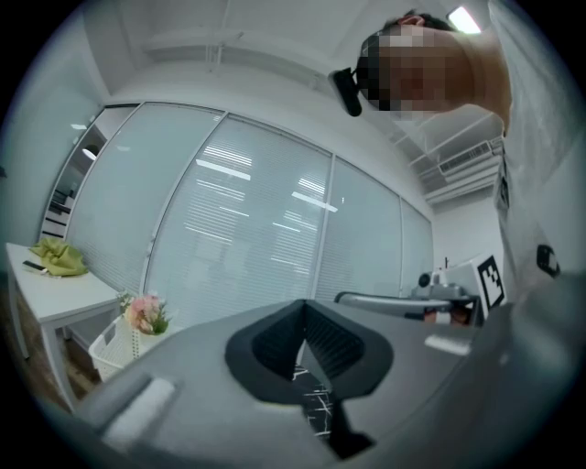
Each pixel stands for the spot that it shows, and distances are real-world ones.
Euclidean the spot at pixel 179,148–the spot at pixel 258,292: 123 centimeters
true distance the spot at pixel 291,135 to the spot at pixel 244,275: 128 centimeters
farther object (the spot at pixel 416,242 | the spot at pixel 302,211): The spot at pixel 416,242
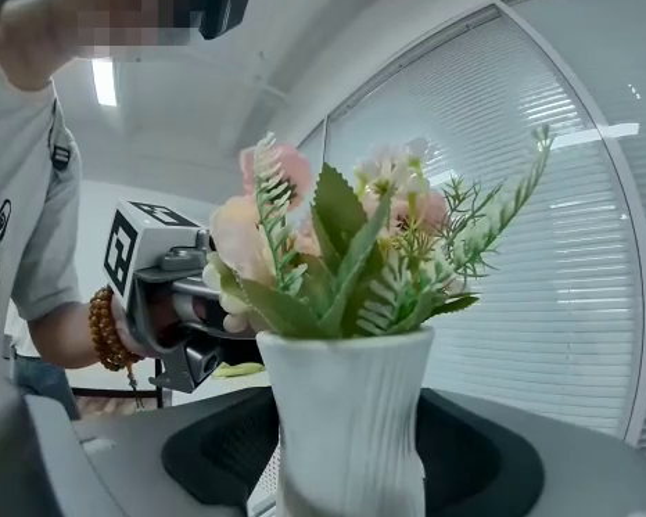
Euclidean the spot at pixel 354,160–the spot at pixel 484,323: 87 centimeters
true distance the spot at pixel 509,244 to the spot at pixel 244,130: 323 centimeters
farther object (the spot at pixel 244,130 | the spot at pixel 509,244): The spot at pixel 244,130
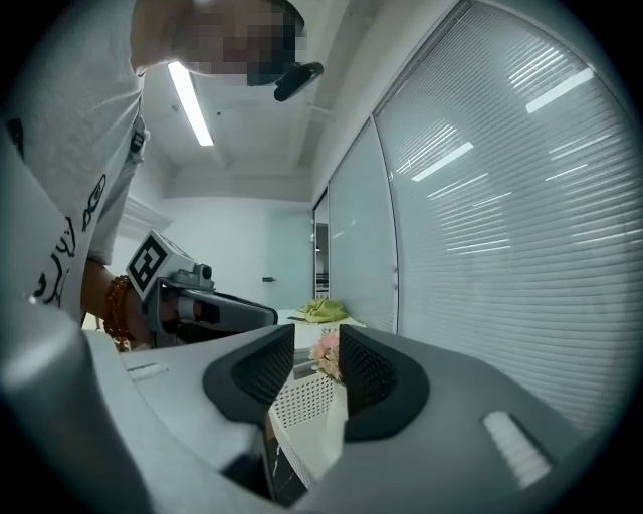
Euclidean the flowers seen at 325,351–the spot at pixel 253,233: 265 centimeters
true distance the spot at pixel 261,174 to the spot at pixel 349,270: 266 centimeters
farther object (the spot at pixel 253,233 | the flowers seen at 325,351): The spot at pixel 253,233
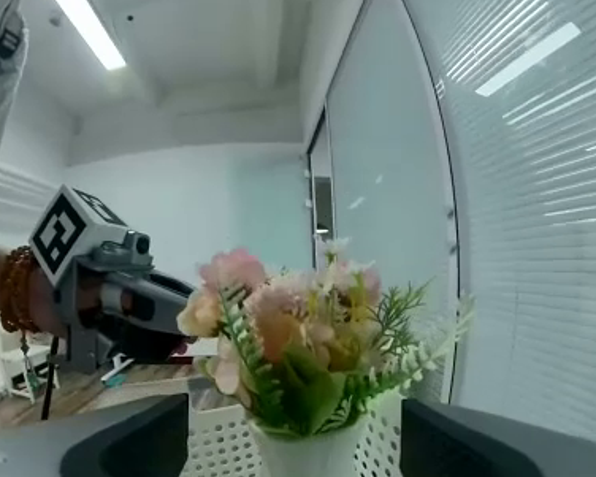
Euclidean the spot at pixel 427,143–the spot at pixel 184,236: 245 centimeters
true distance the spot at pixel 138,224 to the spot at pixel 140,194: 36 centimeters
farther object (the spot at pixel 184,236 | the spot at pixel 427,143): The spot at pixel 184,236
